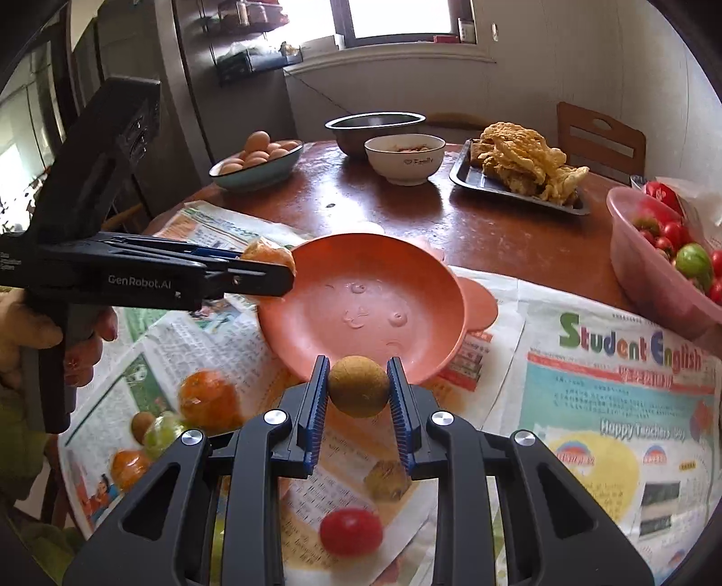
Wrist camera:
The newspaper near (587, 383) lies at roughly 134mm from the camera.
As for the fried-food tray near (480, 179) and the green fruit near (163, 431), the farther away is the fried-food tray.
The white bowl near (404, 158) sits 311mm from the camera.
Of the small round brown fruit near (358, 386) and the point at (379, 318), the camera is farther from the point at (379, 318).
In camera coordinates, the point at (373, 269) has a depth of 230mm.
